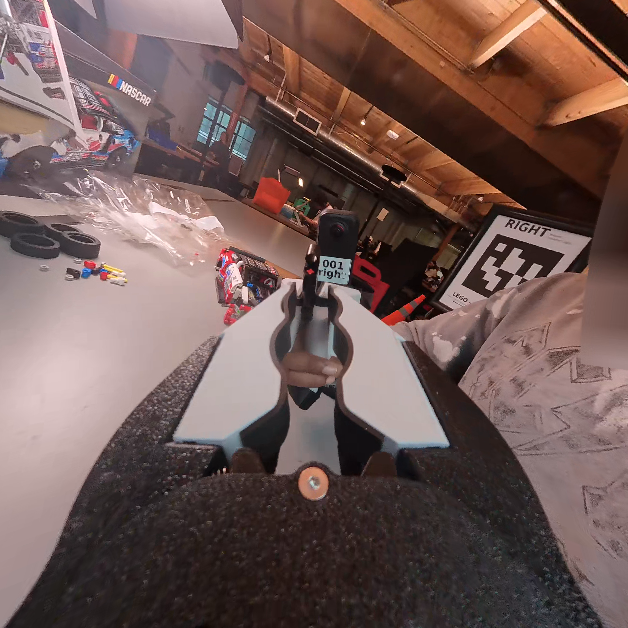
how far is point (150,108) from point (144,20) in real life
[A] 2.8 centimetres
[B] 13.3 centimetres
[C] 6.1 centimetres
B
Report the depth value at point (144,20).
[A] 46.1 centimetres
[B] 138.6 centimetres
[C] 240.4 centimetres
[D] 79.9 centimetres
A
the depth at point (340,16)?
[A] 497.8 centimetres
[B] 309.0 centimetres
B
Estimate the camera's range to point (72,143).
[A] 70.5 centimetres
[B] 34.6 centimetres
B
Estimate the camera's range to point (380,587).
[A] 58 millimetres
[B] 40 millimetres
B
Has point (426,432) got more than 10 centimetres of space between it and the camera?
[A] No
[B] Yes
A
